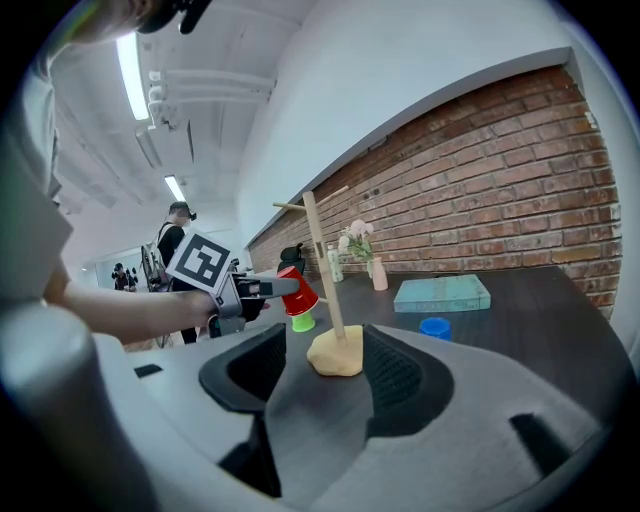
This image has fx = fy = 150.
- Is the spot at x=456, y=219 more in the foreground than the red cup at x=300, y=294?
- No
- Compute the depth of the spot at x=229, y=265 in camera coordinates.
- About 7 in
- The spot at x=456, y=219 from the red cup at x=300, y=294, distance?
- About 25 in
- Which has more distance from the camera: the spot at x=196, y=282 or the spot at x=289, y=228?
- The spot at x=289, y=228
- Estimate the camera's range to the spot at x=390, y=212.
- About 28 in
